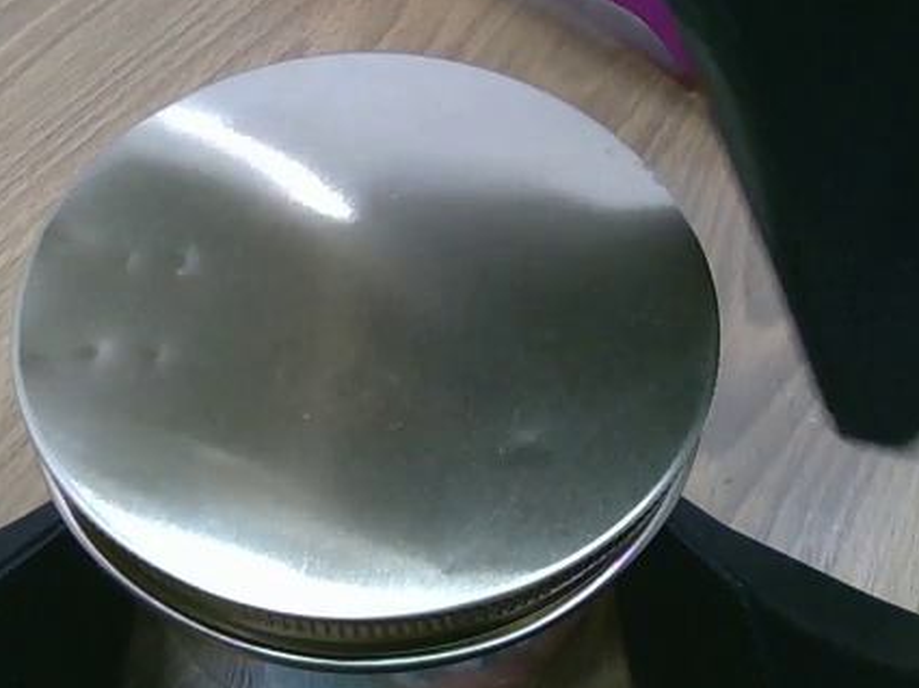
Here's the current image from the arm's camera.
Edge to edge, the metal lid at pixel (370,319) spans 78 millimeters.
In this image, the depth of the metal lid at pixel (370,319) is roughly 95 millimeters.
